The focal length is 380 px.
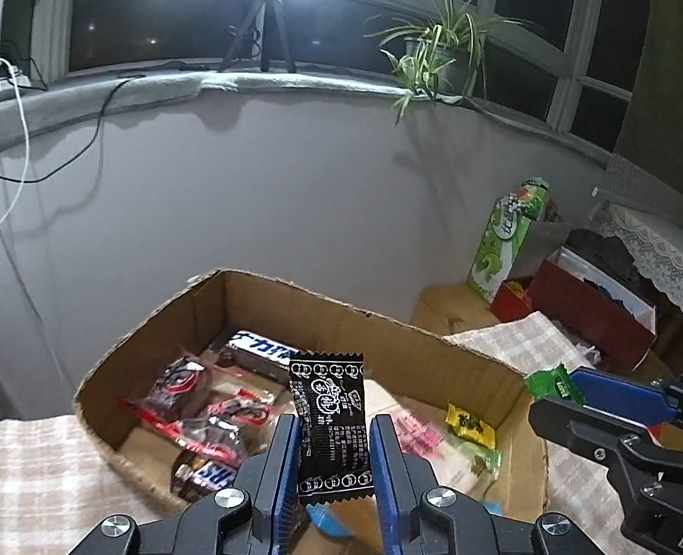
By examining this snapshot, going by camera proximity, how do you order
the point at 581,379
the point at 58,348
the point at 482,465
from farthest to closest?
the point at 58,348, the point at 482,465, the point at 581,379

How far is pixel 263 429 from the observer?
0.192 metres

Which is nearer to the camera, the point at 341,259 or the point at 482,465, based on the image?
the point at 482,465

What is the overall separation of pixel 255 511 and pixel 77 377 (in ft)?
2.473

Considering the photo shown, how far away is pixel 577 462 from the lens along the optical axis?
0.244 metres

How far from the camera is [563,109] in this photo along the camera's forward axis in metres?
1.678

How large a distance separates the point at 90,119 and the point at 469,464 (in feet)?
1.924

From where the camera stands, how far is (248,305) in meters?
0.294

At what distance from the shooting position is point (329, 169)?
0.625 metres

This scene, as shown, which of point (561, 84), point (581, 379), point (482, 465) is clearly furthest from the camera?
point (561, 84)

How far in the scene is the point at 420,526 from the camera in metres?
0.065

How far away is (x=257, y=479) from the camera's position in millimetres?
79

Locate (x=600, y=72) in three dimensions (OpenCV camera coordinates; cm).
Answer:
(139.2, -117.8, 148.4)

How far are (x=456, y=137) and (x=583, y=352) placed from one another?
495mm

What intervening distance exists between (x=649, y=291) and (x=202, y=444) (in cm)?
124.0

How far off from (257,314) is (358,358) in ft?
0.595

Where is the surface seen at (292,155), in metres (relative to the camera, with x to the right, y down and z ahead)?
(-0.078, -0.197, 0.585)

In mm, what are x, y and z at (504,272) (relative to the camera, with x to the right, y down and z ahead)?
(379, -19, 827)

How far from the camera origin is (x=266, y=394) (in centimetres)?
25.7

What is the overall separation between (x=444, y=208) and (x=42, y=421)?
76.8 centimetres

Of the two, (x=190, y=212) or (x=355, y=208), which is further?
(x=355, y=208)

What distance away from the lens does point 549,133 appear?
0.784 m

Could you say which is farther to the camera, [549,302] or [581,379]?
[549,302]
